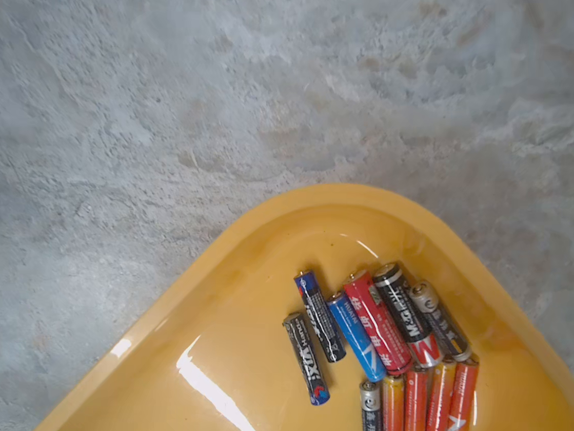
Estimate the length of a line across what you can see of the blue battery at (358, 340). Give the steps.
Actual span ≈ 4.4 cm
Opposite edges: (334, 294), (379, 380)
Span in the image = √((379 - 334)² + (380 - 294)²) = 97 px
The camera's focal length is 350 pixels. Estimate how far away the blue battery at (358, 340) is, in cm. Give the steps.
Distance from the camera = focal length × actual span / span in the image = 350 × 4.4 / 97 = 15.9 cm
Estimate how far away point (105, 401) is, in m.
0.179
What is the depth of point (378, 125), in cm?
16.6
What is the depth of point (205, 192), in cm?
17.0
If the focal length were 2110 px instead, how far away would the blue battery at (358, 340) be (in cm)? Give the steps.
Distance from the camera = focal length × actual span / span in the image = 2110 × 4.4 / 97 = 95.7 cm
